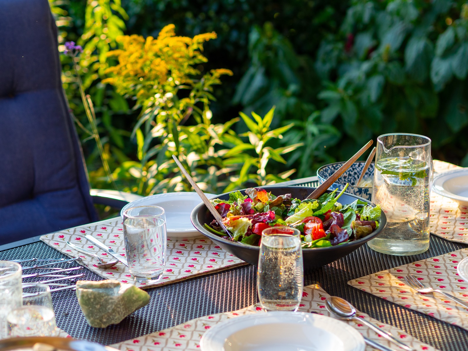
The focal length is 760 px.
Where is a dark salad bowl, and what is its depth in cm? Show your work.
Pixel: (308, 254)
Edge pixels: (192, 223), (376, 235)
Apparent size = √((376 − 192)² + (235 − 223)²) = 184 px
Physical size ≈ 30.2 cm
Distance = focal length × physical size / apparent size = 760 × 30.2 / 184 = 124.7 cm
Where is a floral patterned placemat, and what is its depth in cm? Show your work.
Pixel: (176, 252)
Edge pixels: (41, 240), (247, 264)
Apparent size = √((247 − 41)² + (264 − 240)²) = 207 px
Physical size ≈ 38.6 cm
Distance = focal length × physical size / apparent size = 760 × 38.6 / 207 = 141.7 cm
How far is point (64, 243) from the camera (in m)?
1.457
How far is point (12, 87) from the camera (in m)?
1.946
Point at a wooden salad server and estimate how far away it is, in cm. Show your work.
Pixel: (202, 196)
Edge pixels: (173, 155), (231, 237)
Apparent size = √((231 − 173)² + (237 − 155)²) = 100 px
Physical size ≈ 18.1 cm
Distance = focal length × physical size / apparent size = 760 × 18.1 / 100 = 137.6 cm
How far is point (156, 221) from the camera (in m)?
1.329
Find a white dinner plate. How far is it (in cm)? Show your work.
Pixel: (174, 212)
Edge pixels: (135, 200), (202, 234)
Apparent size = √((202 − 135)² + (234 − 200)²) = 75 px
Physical size ≈ 16.1 cm
Distance = focal length × physical size / apparent size = 760 × 16.1 / 75 = 163.1 cm
